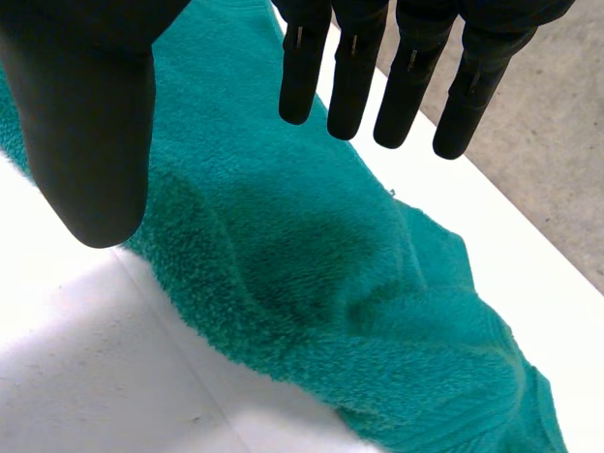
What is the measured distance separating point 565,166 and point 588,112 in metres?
0.072

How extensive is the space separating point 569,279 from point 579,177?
0.448ft

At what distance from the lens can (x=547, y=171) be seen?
0.531 meters

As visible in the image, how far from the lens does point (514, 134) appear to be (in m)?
0.540

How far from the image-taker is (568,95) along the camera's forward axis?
490 millimetres

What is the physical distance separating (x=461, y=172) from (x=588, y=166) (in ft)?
0.520

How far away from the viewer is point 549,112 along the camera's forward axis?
0.508 m

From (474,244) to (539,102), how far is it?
0.230 metres

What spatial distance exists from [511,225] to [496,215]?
0.029 metres

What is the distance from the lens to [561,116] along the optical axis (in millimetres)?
501

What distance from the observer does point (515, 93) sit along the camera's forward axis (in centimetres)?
52.4

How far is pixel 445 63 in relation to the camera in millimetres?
566

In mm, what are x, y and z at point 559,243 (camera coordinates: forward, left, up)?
(550, -371, -24)

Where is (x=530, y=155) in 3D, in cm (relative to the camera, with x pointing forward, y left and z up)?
(53.7, -32.2, 10.0)

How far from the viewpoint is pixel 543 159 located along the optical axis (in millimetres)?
529

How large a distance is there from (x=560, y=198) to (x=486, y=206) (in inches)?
4.61

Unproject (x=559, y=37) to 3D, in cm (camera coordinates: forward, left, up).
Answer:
(47.8, -32.4, 23.8)

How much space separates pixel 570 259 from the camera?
21.56 inches
